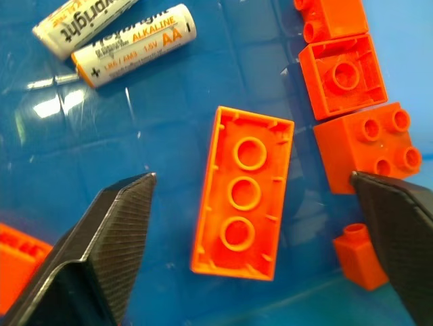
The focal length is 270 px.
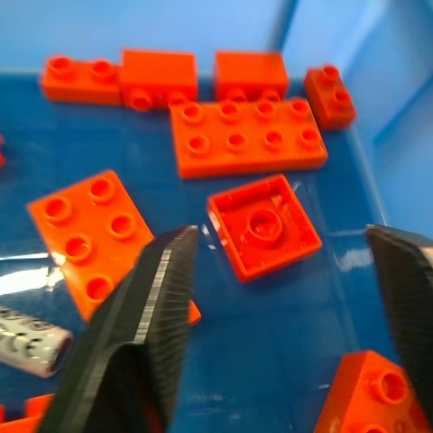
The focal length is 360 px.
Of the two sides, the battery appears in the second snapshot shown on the left.
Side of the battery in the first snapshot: left.
